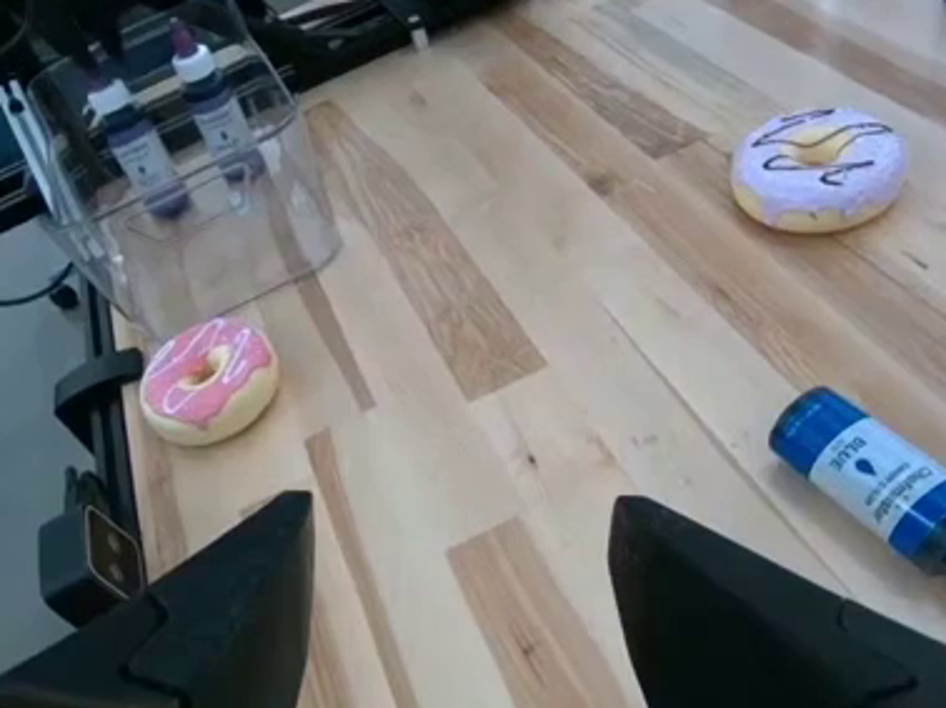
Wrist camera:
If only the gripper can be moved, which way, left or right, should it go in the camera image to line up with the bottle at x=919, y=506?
right
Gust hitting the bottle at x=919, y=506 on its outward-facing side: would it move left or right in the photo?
left
